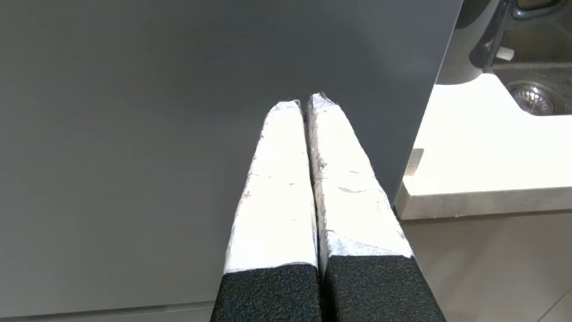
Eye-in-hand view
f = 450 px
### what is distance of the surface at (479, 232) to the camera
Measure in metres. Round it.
The depth is 0.50m.

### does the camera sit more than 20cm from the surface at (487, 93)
yes

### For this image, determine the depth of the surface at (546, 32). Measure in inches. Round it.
Estimated at 35in.

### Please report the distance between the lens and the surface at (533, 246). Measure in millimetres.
Depth: 540mm.

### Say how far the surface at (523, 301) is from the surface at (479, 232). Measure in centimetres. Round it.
22cm or so.

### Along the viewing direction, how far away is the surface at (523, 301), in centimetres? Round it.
The camera is 64cm from the surface at (523, 301).

